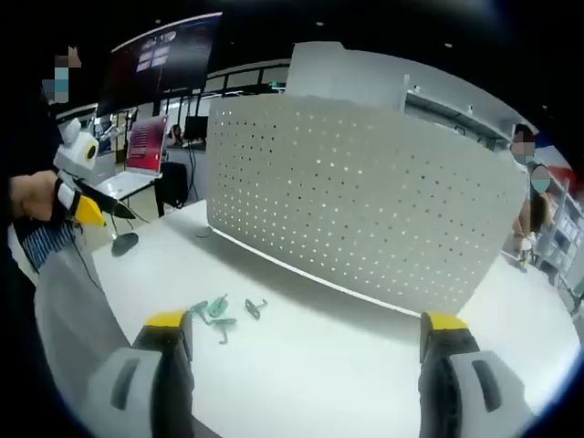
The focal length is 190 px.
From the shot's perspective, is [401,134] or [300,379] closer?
[300,379]

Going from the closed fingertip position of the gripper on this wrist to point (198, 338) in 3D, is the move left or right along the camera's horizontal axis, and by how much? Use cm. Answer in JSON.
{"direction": "left", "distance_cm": 18.7}

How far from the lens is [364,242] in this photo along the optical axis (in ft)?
1.141

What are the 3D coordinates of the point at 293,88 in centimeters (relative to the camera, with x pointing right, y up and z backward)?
(-15.3, 203.5, -236.4)

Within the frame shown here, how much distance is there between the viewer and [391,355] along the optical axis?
0.265 meters

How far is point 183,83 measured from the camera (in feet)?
1.396

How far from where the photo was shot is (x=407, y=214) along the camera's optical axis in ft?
0.966

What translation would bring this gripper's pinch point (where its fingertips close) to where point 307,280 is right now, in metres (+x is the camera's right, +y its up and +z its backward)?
(-0.003, -0.074, -0.302)

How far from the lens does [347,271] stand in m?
0.388

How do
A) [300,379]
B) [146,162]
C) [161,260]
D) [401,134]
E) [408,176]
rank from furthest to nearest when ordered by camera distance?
1. [146,162]
2. [161,260]
3. [408,176]
4. [401,134]
5. [300,379]

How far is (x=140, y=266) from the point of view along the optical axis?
337 millimetres

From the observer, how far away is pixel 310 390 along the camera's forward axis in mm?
205

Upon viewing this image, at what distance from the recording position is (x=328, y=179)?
1.097 feet

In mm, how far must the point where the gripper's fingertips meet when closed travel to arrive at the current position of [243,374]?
214

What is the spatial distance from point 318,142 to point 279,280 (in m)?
0.297

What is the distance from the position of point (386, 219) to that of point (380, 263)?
90 millimetres

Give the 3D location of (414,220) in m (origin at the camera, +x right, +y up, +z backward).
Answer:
(0.190, 0.006, -0.291)

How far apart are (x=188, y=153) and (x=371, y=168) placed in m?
2.662

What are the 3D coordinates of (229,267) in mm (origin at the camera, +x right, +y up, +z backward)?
(-173, -102, -420)

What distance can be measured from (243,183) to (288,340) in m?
0.342

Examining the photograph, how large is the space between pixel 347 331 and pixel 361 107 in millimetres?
394

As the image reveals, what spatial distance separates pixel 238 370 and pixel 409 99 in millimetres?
2553

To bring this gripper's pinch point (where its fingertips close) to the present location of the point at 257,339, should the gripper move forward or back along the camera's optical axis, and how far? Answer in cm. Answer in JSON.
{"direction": "forward", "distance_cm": 14.7}

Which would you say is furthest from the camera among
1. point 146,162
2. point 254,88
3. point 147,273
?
point 254,88

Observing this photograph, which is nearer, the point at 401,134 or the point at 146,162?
the point at 401,134

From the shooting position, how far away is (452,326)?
65mm
